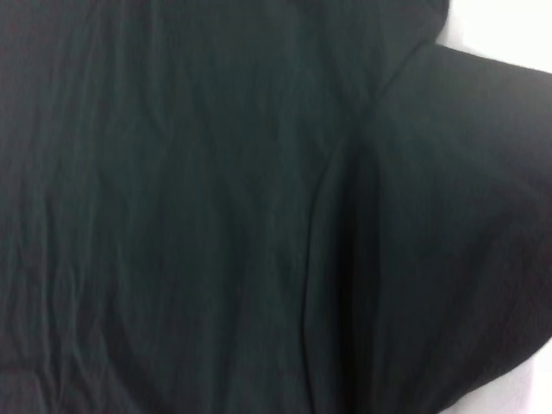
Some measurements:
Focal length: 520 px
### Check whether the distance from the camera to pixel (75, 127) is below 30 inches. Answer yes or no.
Yes.

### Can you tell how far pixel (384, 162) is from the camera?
About 8.9 inches.

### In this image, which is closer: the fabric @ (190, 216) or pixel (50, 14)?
The closer one is the fabric @ (190, 216).

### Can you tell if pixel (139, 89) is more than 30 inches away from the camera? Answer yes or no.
No.

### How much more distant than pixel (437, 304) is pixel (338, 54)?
1.9 inches.

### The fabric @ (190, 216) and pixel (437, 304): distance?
It comes to 5.5 inches.

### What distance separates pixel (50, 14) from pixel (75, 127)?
Looks like 4.5 inches.

